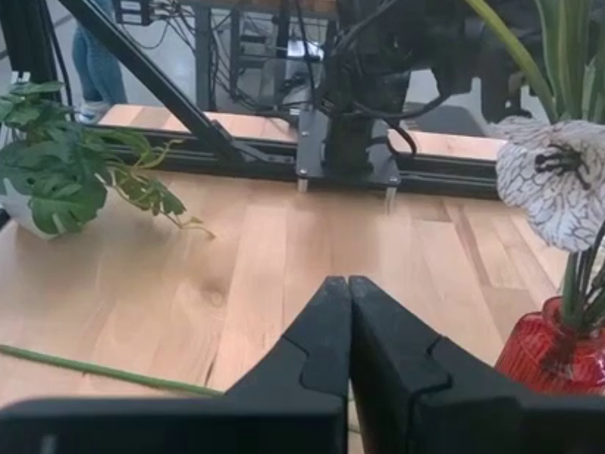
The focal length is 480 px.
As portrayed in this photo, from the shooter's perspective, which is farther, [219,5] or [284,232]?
[219,5]

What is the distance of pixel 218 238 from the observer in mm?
484

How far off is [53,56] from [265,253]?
0.32 meters

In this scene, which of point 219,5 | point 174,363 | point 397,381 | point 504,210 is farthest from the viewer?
point 219,5

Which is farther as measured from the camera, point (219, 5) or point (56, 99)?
point (219, 5)

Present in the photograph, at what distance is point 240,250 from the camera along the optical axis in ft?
1.55

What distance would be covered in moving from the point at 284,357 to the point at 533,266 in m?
0.49

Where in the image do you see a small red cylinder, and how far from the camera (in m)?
(554, 350), 0.247 m

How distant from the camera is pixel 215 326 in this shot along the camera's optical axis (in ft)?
1.28

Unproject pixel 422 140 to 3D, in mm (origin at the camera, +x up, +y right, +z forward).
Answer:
(130, 179, 712)

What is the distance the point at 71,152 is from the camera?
1.315ft

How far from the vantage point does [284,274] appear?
1.473ft

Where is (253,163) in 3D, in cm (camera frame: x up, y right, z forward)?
(7.6, -5.9, 57.4)

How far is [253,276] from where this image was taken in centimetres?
44.1

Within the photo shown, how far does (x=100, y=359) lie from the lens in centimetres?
35.2

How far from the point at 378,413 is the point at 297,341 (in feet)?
0.07

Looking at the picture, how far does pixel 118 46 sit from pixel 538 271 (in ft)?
1.62

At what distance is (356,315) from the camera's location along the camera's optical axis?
0.09m
